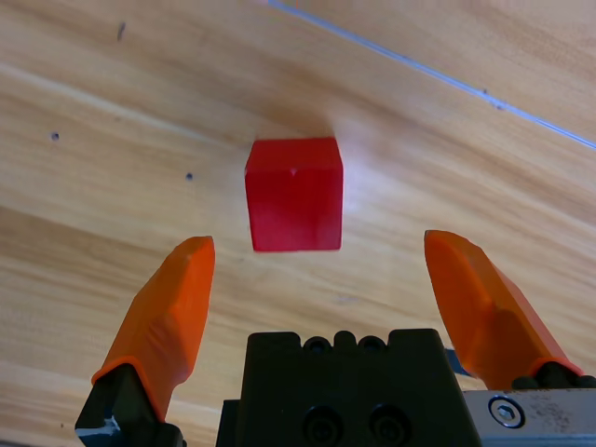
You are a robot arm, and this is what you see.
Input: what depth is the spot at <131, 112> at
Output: The z-distance from the camera to the spot at <131, 112> is 173 mm.
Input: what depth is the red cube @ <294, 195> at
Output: The z-distance from the camera to the red cube @ <294, 195> is 150 mm.
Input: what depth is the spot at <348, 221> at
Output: The z-distance from the camera to the spot at <348, 221> is 204 mm.
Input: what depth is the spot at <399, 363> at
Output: The z-distance from the camera to the spot at <399, 363> is 72 mm.
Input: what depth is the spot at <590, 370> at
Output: The z-distance from the camera to the spot at <590, 370> is 270 mm.
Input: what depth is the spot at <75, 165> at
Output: The z-distance from the camera to the spot at <75, 165> is 187 mm.
